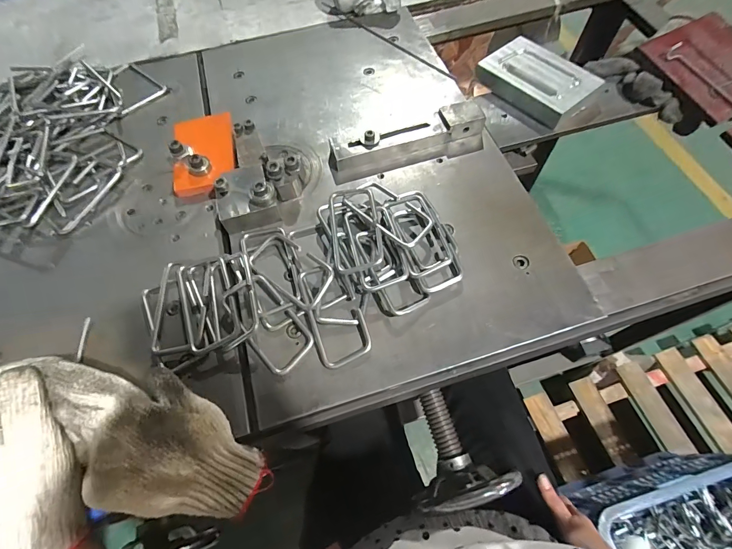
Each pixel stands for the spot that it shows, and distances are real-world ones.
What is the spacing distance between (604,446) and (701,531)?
0.791 ft

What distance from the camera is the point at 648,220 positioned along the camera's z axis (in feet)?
4.122

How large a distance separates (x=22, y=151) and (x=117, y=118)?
4.87 inches

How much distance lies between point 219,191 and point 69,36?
0.510 m

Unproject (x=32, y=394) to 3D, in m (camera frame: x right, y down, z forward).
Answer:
(-0.237, 0.085, 0.255)

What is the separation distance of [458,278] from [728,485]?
0.966m

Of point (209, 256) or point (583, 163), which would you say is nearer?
point (209, 256)

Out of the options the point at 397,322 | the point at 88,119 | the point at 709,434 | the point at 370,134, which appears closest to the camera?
the point at 397,322

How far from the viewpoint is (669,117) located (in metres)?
0.482

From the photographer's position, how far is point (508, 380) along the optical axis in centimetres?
61.5

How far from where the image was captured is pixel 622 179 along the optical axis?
1.249m

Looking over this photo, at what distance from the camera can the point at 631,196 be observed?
1.254 metres

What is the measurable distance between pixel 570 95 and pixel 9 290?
0.714 metres

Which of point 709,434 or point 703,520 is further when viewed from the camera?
point 709,434

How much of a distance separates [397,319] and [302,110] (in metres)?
0.341

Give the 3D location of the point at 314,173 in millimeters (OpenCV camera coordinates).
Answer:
(-66, -129, 460)

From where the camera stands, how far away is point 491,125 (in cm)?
48.5

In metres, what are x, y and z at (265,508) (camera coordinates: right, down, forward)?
(-0.307, 0.715, 1.097)

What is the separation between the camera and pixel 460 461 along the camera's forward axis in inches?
18.10

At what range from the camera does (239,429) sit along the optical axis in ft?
1.070

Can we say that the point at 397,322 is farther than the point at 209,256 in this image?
No

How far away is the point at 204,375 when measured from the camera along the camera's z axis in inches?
13.78

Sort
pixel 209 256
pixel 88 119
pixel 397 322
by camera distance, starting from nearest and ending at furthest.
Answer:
1. pixel 397 322
2. pixel 209 256
3. pixel 88 119
